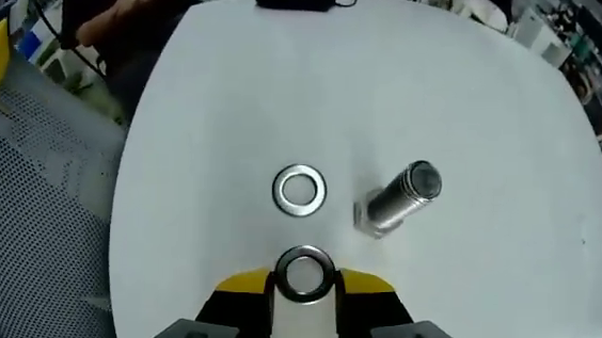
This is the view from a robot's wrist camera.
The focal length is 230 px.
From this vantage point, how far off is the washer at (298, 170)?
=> ~0.159m
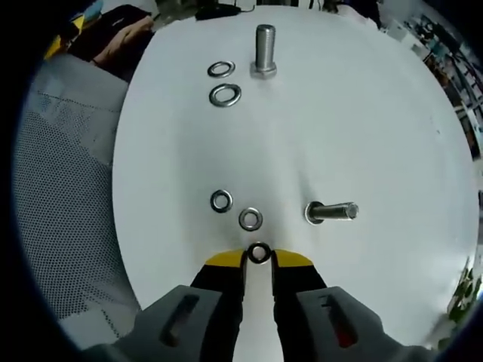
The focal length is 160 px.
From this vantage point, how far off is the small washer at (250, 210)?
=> ~0.133m
